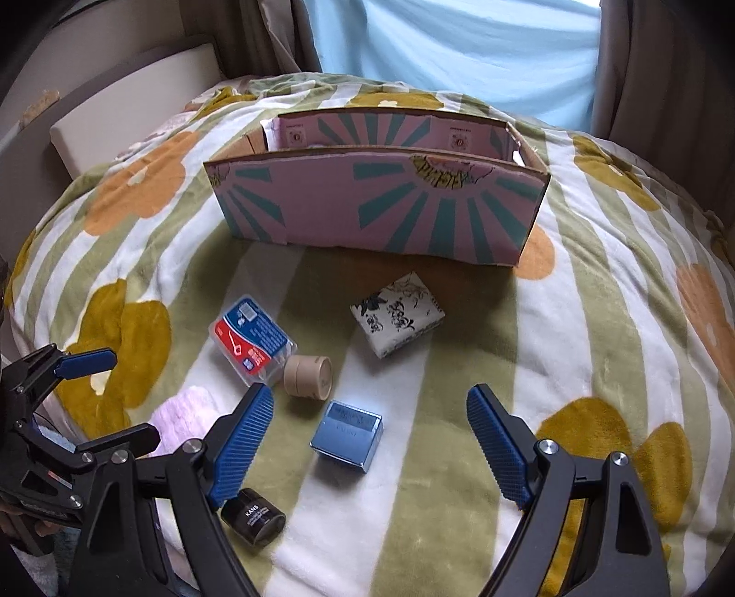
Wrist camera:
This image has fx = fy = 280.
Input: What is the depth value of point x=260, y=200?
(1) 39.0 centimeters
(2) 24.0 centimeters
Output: 2
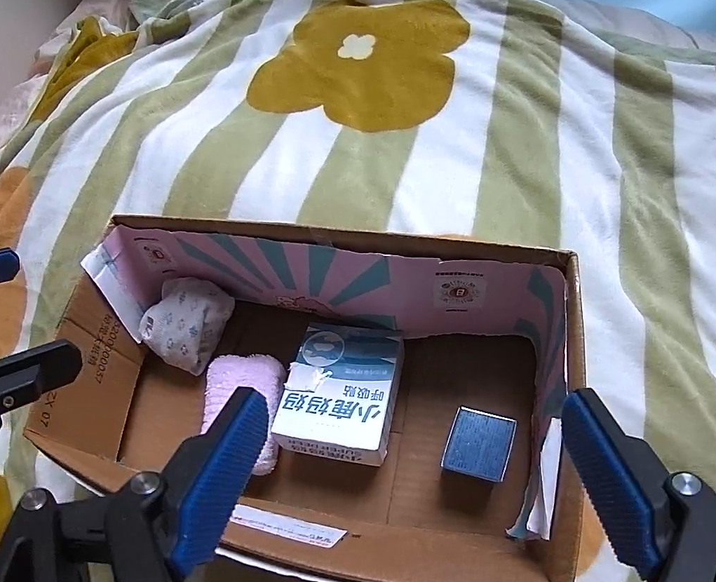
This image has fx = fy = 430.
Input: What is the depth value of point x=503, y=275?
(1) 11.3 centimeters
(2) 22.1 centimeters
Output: 2
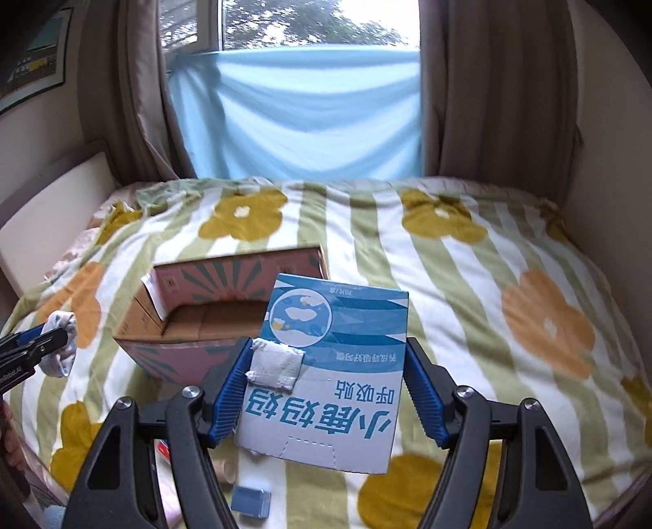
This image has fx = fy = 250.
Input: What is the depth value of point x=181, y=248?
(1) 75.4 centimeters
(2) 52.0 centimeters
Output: 2
